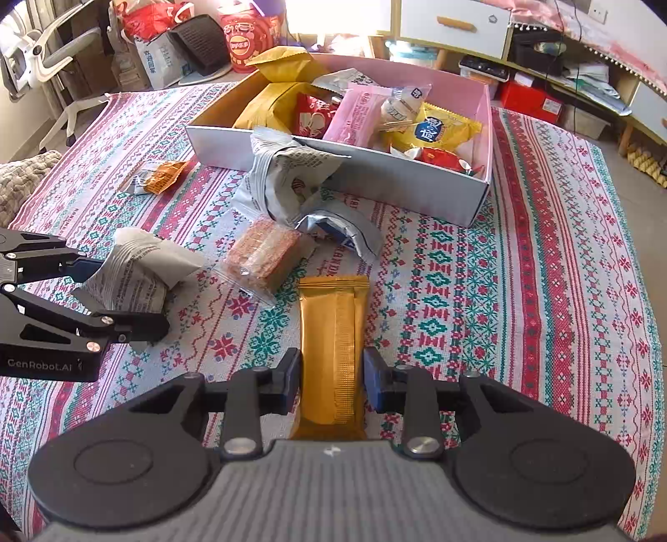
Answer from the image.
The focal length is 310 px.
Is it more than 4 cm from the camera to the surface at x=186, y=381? yes
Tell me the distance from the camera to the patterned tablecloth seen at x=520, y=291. about 19 cm
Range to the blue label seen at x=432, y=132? about 23 cm
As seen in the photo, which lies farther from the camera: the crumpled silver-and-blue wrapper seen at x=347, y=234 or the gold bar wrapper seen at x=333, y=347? the crumpled silver-and-blue wrapper
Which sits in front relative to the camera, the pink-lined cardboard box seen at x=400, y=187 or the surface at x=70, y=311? the surface at x=70, y=311
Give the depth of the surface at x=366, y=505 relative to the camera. about 4 cm
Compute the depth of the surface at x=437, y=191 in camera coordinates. about 20 cm
